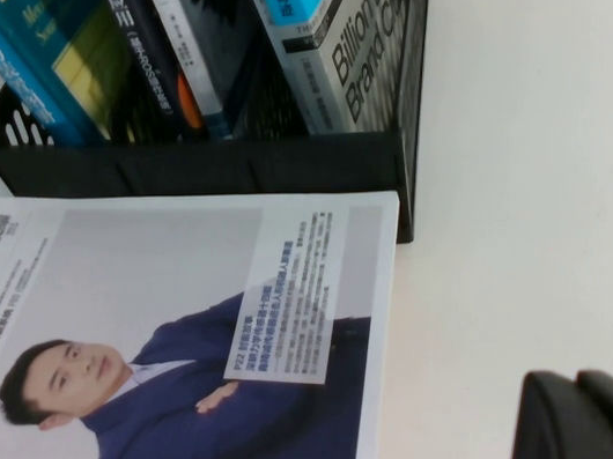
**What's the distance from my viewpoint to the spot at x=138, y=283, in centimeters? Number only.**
39.0

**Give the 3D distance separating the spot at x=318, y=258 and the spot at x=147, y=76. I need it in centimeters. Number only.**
14.8

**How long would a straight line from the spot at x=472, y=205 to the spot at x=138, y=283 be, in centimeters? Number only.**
21.0

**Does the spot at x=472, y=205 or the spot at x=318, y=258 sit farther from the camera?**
spot at x=472, y=205

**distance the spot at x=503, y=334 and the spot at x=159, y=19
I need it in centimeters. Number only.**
25.8

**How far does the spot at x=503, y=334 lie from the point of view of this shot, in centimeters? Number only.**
38.5

